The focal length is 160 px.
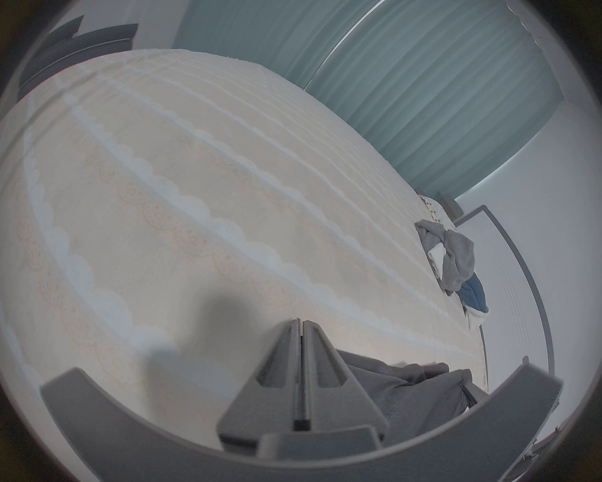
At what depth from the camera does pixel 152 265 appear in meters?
0.068

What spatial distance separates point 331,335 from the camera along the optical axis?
0.107 m

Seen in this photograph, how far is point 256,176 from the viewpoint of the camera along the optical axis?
0.145m

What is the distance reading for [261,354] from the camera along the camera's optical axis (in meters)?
0.077

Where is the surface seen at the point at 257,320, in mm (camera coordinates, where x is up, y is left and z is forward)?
(-45, 24, 87)

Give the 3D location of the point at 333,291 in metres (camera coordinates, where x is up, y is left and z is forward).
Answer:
(-0.041, -0.027, 0.128)

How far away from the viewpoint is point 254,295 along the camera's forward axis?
93 millimetres

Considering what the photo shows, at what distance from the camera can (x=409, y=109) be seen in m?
0.865

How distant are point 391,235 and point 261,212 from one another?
238mm

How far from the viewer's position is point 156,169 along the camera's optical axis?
0.090 meters

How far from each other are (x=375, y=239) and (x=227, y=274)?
199 mm

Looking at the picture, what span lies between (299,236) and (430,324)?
0.880ft

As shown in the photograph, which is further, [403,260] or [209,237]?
[403,260]

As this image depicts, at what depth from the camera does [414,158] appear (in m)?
1.117

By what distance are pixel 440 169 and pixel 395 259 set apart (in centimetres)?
156.2

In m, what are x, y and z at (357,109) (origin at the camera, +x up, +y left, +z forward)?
(1.010, -0.440, 0.998)

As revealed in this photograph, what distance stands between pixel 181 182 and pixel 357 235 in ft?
0.611

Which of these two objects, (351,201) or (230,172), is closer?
(230,172)

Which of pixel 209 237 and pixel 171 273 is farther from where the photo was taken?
pixel 209 237

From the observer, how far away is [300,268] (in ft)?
0.401

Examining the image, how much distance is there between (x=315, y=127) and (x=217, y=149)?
0.319 metres

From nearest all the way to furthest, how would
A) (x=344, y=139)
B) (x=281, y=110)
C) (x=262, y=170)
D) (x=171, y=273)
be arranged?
(x=171, y=273), (x=262, y=170), (x=281, y=110), (x=344, y=139)

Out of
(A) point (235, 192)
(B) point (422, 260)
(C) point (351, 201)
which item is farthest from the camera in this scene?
(B) point (422, 260)
